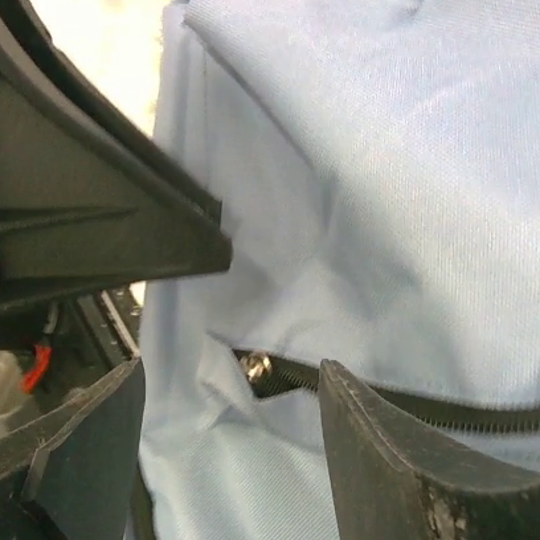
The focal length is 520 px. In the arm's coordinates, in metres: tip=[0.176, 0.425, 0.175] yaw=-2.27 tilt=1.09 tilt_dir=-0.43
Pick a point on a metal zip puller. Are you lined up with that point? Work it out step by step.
Metal zip puller: pixel (256, 369)
Spot straight below the gripper: (276, 373)
Gap right in the image ≈ -0.008 m
Gap up in the image ≈ 0.001 m
Image right, in the arm's axes = (cos(yaw), sin(yaw)) = (cos(-2.27), sin(-2.27)) = (-0.644, -0.765)
Image up, in the arm's axes = (-sin(yaw), cos(yaw)) = (0.765, -0.644)
Move = gap right * image right + gap up * image up = -0.008 * (-0.644, -0.765) + 0.001 * (0.765, -0.644) = (0.006, 0.005) m
Goal = tip + move = (0.176, 0.425) + (0.006, 0.005) = (0.182, 0.430) m
Distance to move = sqrt(0.006^2 + 0.005^2) = 0.008 m
Lined up (within 0.02 m)? 0.008 < 0.02, so yes
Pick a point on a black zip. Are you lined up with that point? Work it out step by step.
Black zip: pixel (486, 413)
Spot straight below the gripper: (276, 373)
Gap right in the image ≈ 0.066 m
Gap up in the image ≈ -0.012 m
Image right, in the arm's axes = (cos(yaw), sin(yaw)) = (cos(-2.27), sin(-2.27)) = (-0.644, -0.765)
Image up, in the arm's axes = (-sin(yaw), cos(yaw)) = (0.765, -0.644)
Move = gap right * image right + gap up * image up = 0.066 * (-0.644, -0.765) + (-0.012) * (0.765, -0.644) = (-0.052, -0.043) m
Goal = tip + move = (0.176, 0.425) + (-0.052, -0.043) = (0.124, 0.382) m
Distance to move = sqrt((-0.052)^2 + (-0.043)^2) = 0.067 m
Lined up (within 0.02 m)? 0.067 >= 0.02, so no
